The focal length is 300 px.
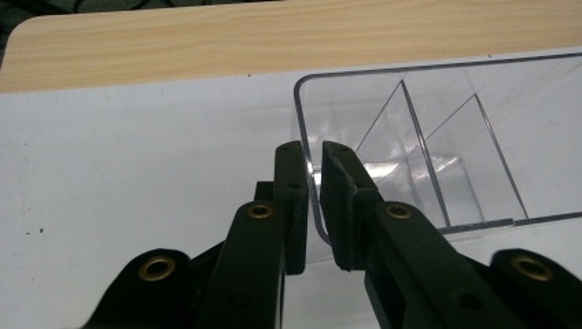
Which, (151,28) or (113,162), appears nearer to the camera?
(113,162)

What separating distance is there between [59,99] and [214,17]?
5.59 inches

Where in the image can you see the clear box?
(441,144)

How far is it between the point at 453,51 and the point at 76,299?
34.1cm

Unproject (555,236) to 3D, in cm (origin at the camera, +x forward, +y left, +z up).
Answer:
(19.4, -17.4, -4.7)

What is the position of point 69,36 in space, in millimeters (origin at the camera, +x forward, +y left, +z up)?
(255, 192, 111)

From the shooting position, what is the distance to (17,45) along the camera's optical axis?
0.821 feet

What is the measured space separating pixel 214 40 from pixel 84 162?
0.470 ft

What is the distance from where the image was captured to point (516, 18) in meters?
0.289

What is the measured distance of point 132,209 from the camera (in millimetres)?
188

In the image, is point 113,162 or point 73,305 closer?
point 73,305

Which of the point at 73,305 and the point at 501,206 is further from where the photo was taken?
the point at 501,206

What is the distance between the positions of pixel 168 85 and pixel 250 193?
106mm

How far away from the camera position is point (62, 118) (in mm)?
209

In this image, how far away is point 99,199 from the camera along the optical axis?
7.47 inches

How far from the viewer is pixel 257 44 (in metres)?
0.260

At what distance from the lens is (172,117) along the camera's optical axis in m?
0.213

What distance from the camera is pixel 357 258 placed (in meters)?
0.082
